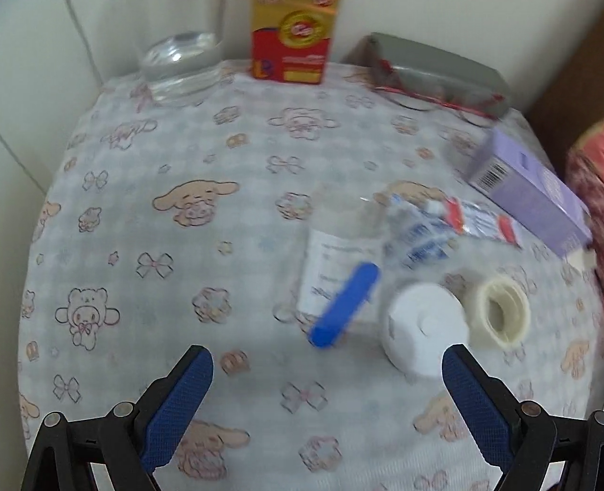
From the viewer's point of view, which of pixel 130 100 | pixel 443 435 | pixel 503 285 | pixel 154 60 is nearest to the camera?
pixel 443 435

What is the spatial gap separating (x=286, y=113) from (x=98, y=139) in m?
0.153

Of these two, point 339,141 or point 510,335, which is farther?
point 339,141

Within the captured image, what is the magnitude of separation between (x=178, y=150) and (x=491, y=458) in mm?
223

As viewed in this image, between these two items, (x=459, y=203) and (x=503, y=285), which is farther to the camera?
(x=459, y=203)

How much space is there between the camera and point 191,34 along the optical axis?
0.164 metres

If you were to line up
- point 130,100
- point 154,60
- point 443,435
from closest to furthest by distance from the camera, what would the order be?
point 443,435 < point 154,60 < point 130,100

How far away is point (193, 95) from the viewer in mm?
199

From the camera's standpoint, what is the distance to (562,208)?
0.152m

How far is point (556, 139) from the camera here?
0.756 ft

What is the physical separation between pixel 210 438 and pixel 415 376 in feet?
0.357

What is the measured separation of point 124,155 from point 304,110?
0.137m

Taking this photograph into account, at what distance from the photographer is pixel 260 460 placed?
0.111m

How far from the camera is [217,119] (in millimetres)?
193

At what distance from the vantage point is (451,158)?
20.1 centimetres

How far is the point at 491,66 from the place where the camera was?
9.29 inches

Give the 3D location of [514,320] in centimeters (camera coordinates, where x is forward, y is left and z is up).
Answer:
(13.8, -12.7, -4.4)

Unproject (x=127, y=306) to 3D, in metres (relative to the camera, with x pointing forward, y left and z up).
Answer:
(0.135, 0.095, -0.031)

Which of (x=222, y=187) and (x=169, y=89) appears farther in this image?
(x=169, y=89)

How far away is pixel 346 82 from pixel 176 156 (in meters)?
0.155

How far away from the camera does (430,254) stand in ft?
0.508

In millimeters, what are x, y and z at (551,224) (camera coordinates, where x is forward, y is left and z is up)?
(165, -192, 20)

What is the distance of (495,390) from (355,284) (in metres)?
0.088
